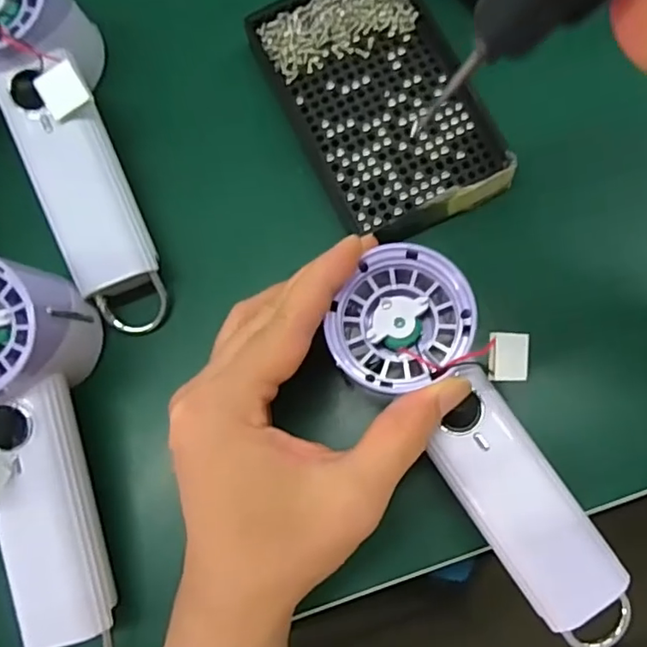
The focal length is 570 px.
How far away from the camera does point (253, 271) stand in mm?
349

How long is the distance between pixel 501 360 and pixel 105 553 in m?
0.204

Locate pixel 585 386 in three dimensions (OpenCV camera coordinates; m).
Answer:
(0.175, 0.042, 0.358)

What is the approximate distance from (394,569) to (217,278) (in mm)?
187

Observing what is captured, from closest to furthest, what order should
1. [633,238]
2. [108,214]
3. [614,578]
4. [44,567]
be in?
[614,578]
[44,567]
[108,214]
[633,238]

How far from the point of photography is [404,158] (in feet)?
0.975

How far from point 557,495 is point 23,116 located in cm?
30.8

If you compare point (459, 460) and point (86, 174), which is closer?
point (459, 460)

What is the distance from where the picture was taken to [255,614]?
0.677 ft

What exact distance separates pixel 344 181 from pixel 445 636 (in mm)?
333

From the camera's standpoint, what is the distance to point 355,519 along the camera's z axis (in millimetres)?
196

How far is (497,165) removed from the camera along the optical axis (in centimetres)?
29.0

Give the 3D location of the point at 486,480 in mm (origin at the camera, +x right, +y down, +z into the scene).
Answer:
(69, 66, 228)

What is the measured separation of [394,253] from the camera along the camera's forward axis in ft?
0.794

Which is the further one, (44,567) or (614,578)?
(44,567)

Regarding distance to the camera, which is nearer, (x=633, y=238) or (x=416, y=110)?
(x=416, y=110)

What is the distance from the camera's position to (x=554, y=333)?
37.3 centimetres

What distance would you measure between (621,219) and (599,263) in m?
0.029

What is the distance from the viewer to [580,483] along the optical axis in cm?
35.0

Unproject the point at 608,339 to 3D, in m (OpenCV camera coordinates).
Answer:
(0.185, 0.010, 0.351)

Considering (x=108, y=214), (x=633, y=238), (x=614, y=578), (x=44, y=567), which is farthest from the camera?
(x=633, y=238)

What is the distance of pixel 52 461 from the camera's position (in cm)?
26.0

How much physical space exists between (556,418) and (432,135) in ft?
0.664
